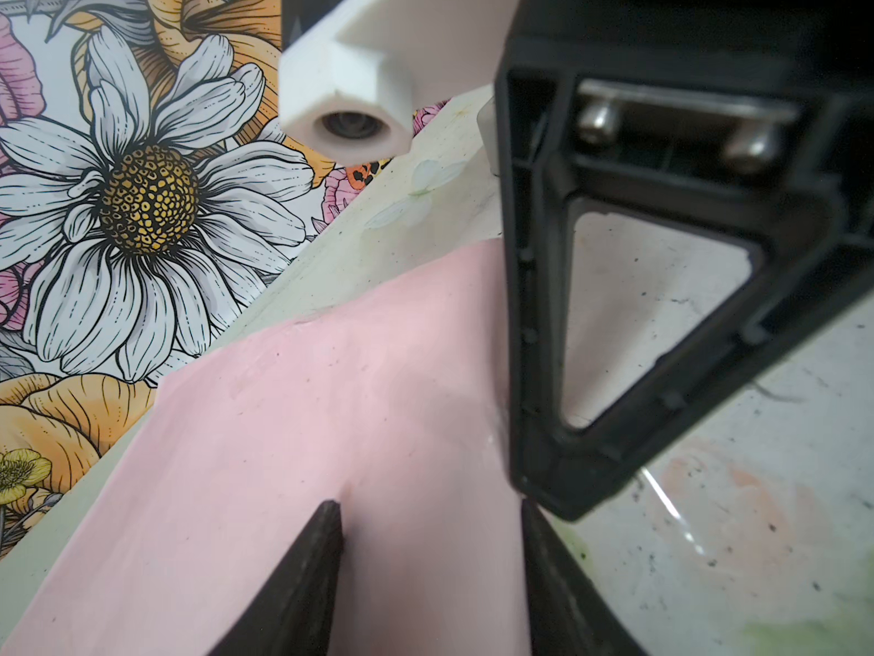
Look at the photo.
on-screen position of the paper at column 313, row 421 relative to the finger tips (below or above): above
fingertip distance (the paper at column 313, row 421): 51mm
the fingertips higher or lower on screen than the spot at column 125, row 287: lower
